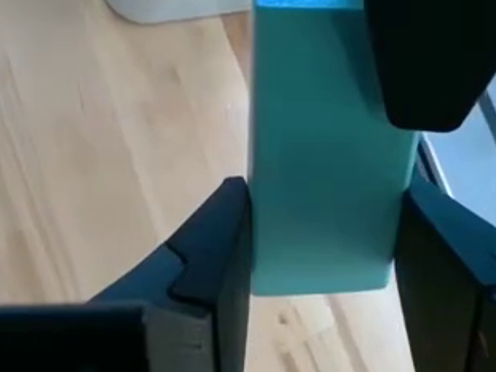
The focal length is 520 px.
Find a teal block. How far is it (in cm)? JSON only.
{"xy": [329, 149], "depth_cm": 9.0}
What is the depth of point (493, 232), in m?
0.078
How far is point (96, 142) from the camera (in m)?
0.289
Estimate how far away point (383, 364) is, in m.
0.333
